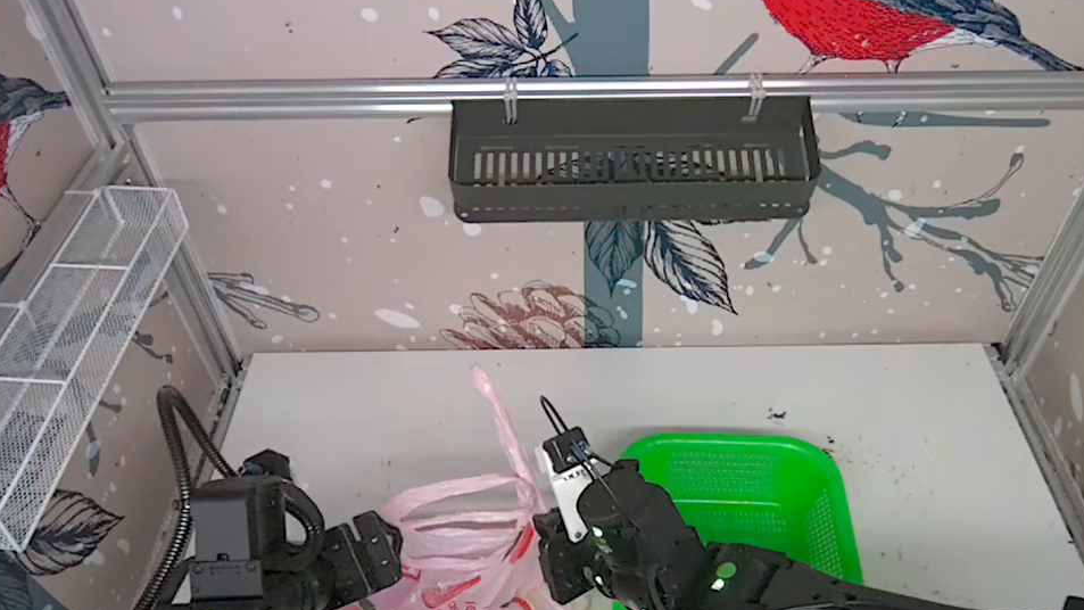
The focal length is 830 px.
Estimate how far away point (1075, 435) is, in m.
1.145
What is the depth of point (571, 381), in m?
1.278
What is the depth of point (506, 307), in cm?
124.8
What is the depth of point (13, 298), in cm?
79.4
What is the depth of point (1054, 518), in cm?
106.2
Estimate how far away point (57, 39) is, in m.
0.891
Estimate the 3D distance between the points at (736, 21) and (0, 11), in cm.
77.7
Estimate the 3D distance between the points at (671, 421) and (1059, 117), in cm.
61.7
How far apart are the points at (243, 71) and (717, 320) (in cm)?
71.2
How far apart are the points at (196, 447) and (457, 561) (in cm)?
60.0
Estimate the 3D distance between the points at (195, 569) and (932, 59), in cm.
94.3
